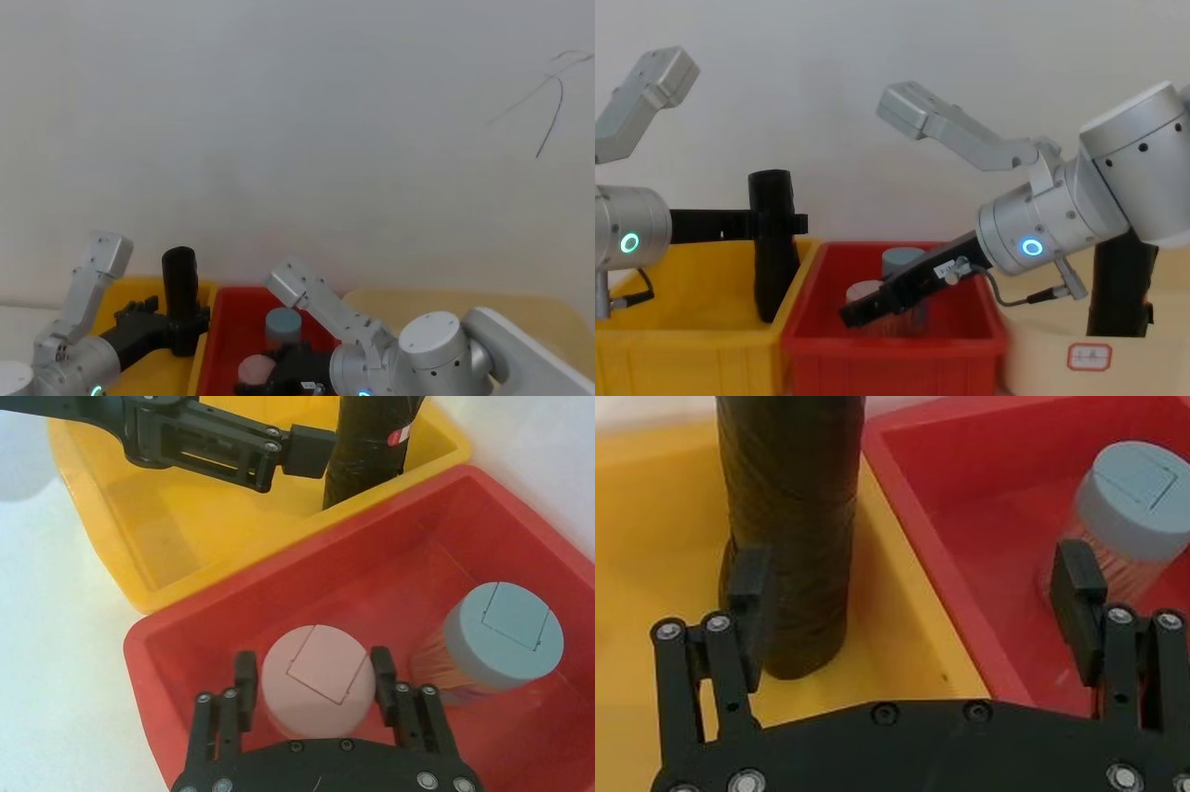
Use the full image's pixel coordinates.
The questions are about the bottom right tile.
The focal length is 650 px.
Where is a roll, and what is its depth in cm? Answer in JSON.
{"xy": [791, 472], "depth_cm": 18.5}
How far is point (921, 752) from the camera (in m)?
0.106
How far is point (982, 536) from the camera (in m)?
0.349
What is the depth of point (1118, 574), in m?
0.282
